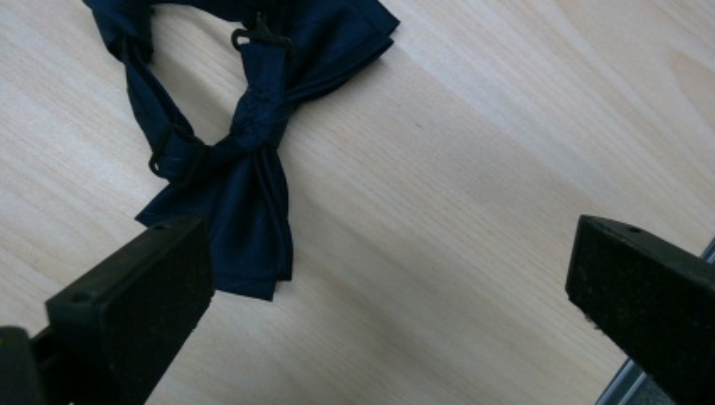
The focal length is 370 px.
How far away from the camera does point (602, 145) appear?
5.68 inches

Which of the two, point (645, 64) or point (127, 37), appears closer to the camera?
point (127, 37)

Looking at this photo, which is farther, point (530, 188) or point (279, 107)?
point (530, 188)

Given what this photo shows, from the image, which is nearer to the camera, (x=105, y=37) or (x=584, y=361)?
(x=105, y=37)

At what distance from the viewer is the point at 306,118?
0.137 meters

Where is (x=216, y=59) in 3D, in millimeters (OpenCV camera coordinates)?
(-51, -52, 134)

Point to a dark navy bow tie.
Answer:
[253,152]

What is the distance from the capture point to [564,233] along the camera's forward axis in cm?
14.5

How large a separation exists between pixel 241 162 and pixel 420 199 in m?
0.067

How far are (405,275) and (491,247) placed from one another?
3.6 cm

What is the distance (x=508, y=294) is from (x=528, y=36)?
101 mm

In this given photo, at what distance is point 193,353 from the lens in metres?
0.138

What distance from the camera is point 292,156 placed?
13.7cm

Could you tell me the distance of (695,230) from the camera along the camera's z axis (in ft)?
0.487

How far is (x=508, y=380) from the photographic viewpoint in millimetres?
147

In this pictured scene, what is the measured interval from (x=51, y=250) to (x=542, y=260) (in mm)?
186

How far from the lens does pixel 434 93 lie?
13.9cm

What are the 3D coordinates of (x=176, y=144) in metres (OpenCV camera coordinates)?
(-0.053, -0.017, 0.107)
